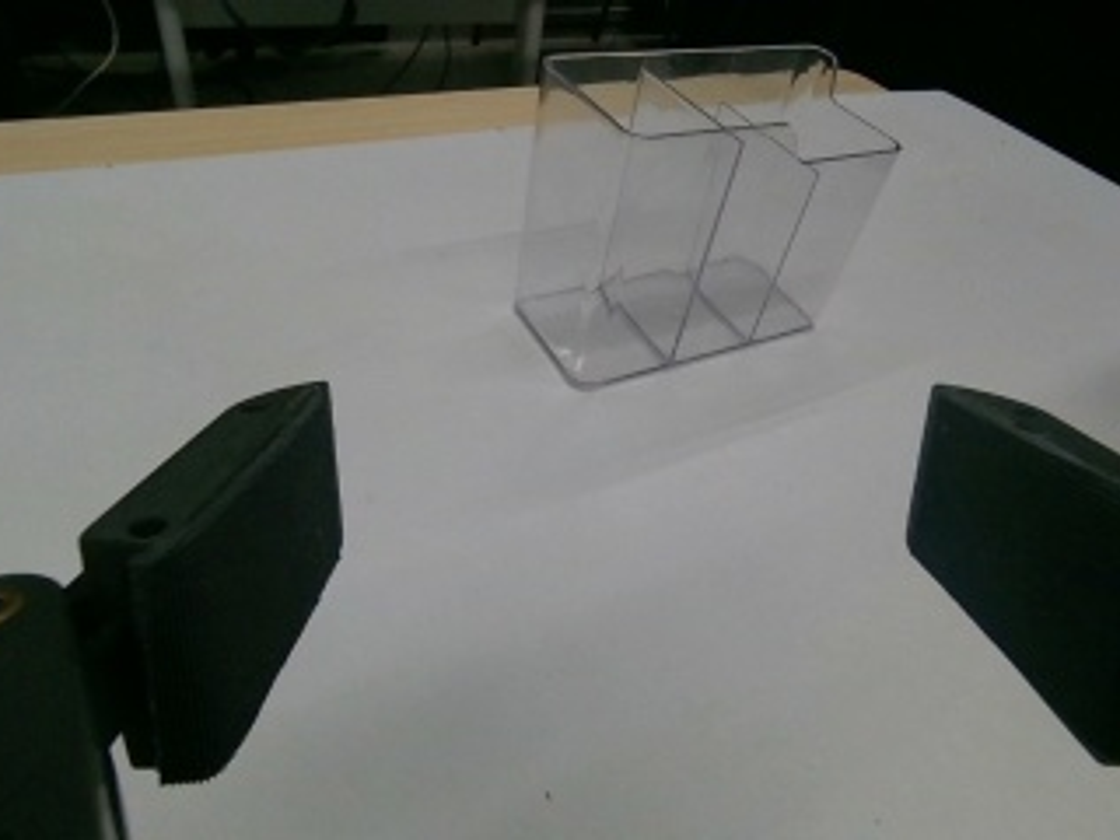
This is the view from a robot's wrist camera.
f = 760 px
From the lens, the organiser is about 0.252 m away.
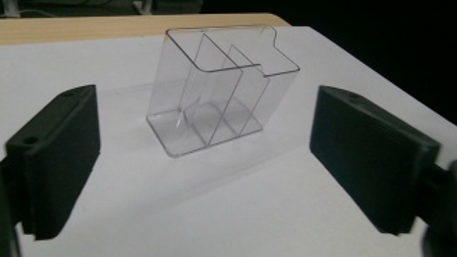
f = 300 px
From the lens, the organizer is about 0.249 m away.
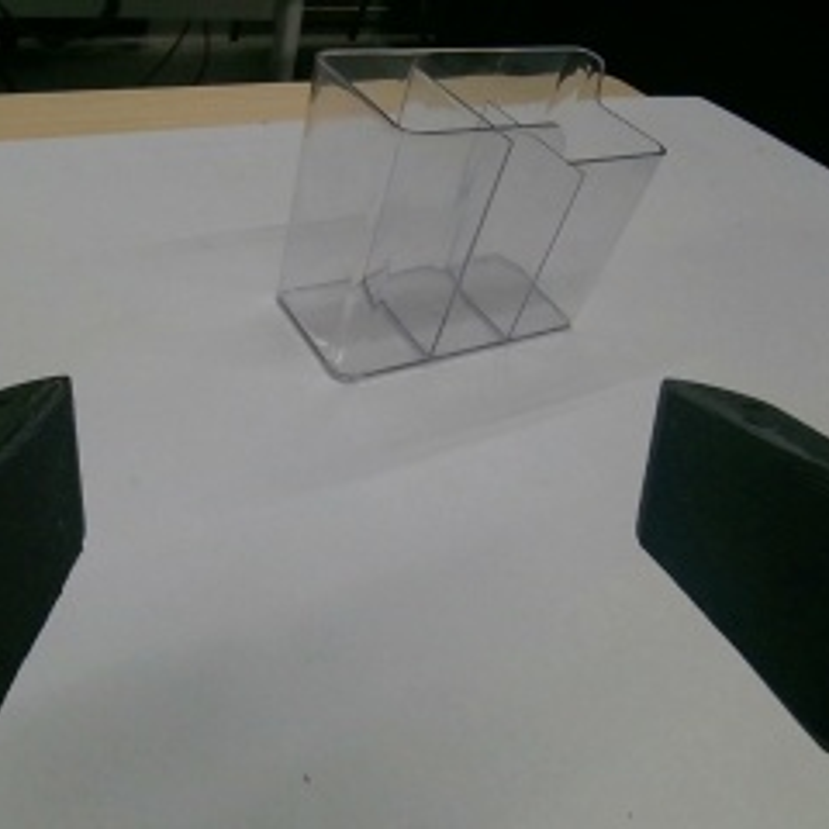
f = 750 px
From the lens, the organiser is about 0.252 m away.
